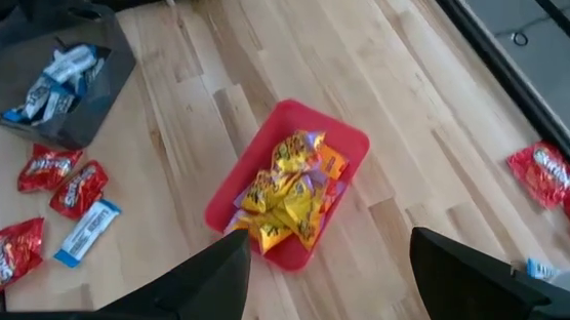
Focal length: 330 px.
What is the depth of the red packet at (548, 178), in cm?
41.2
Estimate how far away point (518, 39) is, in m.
1.643
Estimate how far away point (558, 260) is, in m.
0.408
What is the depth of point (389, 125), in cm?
47.6
